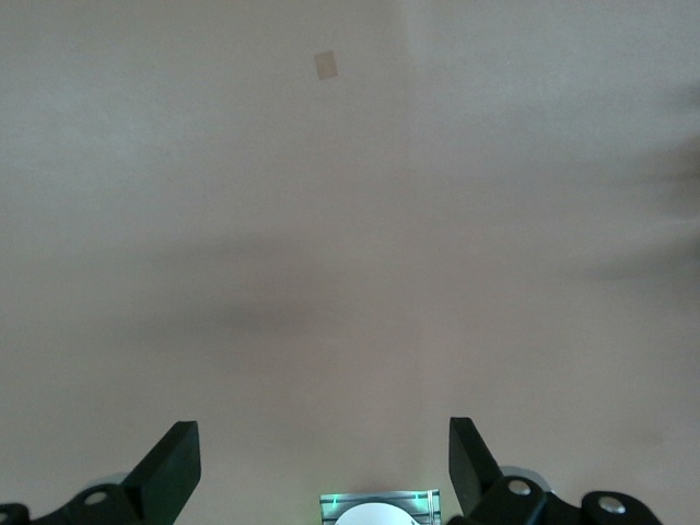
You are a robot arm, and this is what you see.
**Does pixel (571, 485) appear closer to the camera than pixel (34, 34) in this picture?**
No.

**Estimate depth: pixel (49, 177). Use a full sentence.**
Seen from the camera, pixel (49, 177) lies at a depth of 563 millimeters.

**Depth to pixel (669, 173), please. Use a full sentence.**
The camera sees pixel (669, 173) at a depth of 528 millimeters.

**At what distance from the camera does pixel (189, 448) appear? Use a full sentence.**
Measured from the camera, pixel (189, 448) is 142 millimeters away.

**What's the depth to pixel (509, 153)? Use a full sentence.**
In camera coordinates, pixel (509, 153) has a depth of 530 millimeters.

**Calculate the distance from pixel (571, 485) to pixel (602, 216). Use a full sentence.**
The distance separating pixel (571, 485) and pixel (602, 216) is roughly 427 millimeters.

